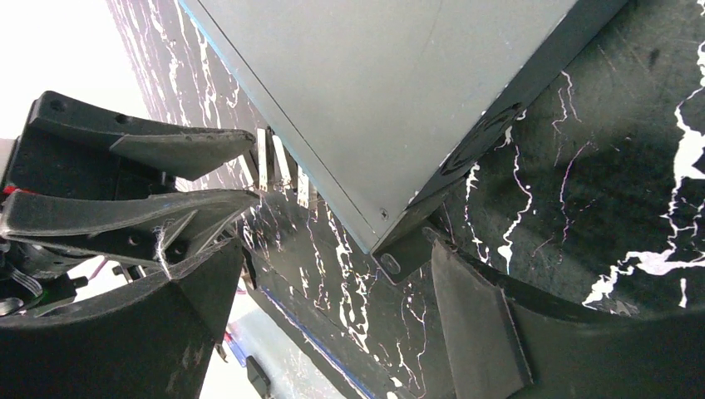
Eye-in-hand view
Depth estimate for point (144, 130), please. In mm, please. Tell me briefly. In this image, the depth of point (144, 130) is roughly 227 mm.
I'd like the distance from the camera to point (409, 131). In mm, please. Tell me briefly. Point (409, 131) lies at roughly 128 mm from the camera.
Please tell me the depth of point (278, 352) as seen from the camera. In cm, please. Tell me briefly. In camera coordinates, point (278, 352) has a depth of 61 cm.
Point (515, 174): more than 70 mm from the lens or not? yes
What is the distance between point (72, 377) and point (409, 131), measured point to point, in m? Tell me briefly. The distance separating point (72, 377) and point (409, 131) is roughly 0.11 m.
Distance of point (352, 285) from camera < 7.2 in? no
